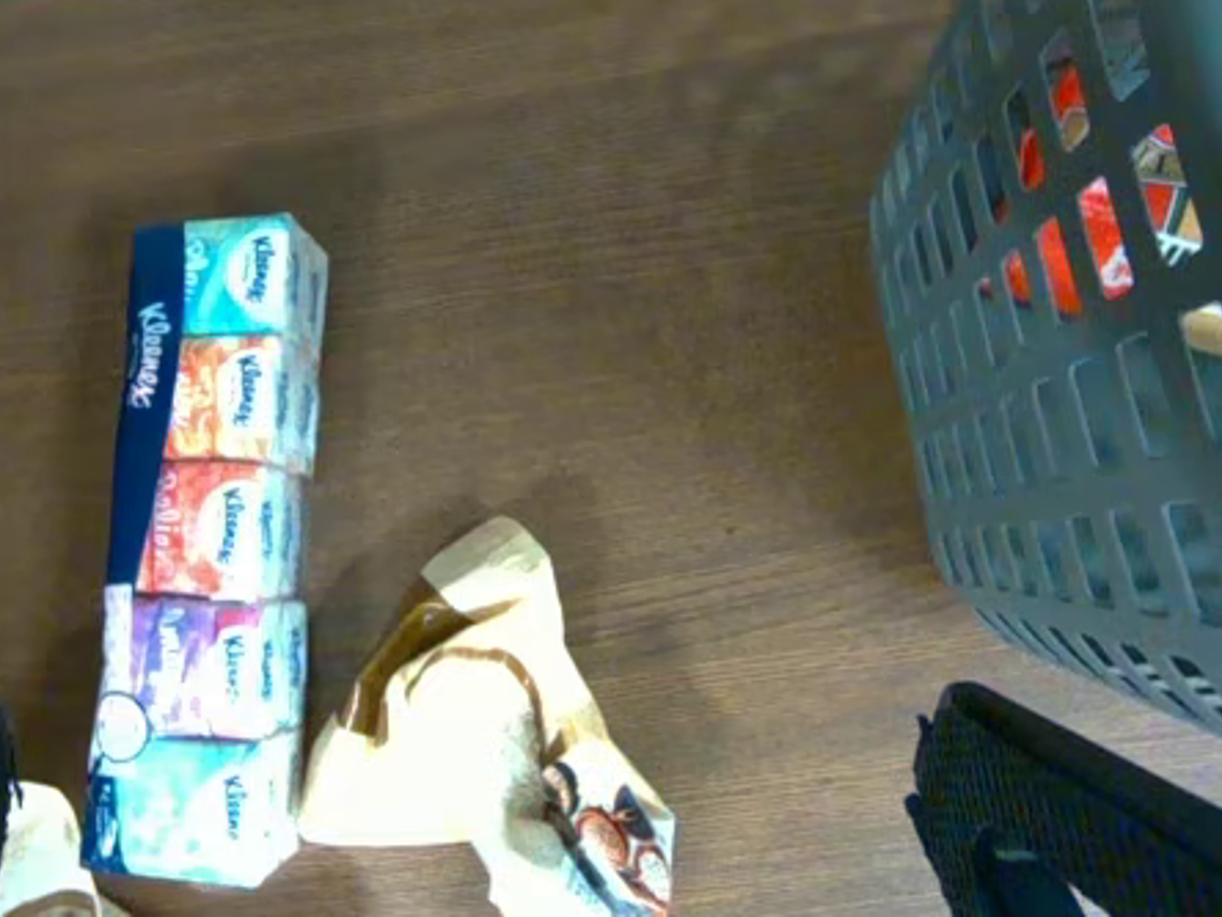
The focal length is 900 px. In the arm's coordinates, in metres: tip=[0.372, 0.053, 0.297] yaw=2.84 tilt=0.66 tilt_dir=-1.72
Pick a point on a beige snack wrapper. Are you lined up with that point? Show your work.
Beige snack wrapper: pixel (466, 753)
Spot straight below the gripper: (565, 639)
Offset right in the image ≈ -0.039 m
Offset up in the image ≈ -0.043 m
Image right, in the arm's axes = (cos(yaw), sin(yaw)) = (cos(2.84), sin(2.84)) = (-0.955, 0.297)
Image up, in the arm's axes = (-sin(yaw), cos(yaw)) = (-0.297, -0.955)
Move = offset right · image right + offset up · image up = -0.039 · (-0.955, 0.297) + (-0.043) · (-0.297, -0.955) = (0.050, 0.029) m
Goal = tip + move = (0.372, 0.053) + (0.050, 0.029) = (0.422, 0.082) m
Length of the move = √(0.050² + 0.029²) = 0.058 m
Lined up (within 0.02 m)? 0.058 ≥ 0.02, so no
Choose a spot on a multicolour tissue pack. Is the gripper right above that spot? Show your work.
Multicolour tissue pack: pixel (191, 821)
Spot straight below the gripper: (565, 639)
Offset right in the image ≈ -0.142 m
Offset up in the image ≈ -0.068 m
Image right, in the arm's axes = (cos(yaw), sin(yaw)) = (cos(2.84), sin(2.84)) = (-0.955, 0.297)
Image up, in the arm's axes = (-sin(yaw), cos(yaw)) = (-0.297, -0.955)
Move = offset right · image right + offset up · image up = -0.142 · (-0.955, 0.297) + (-0.068) · (-0.297, -0.955) = (0.156, 0.023) m
Goal = tip + move = (0.372, 0.053) + (0.156, 0.023) = (0.528, 0.076) m
Length of the move = √(0.156² + 0.023²) = 0.158 m
Lined up (within 0.02 m)? 0.158 ≥ 0.02, so no
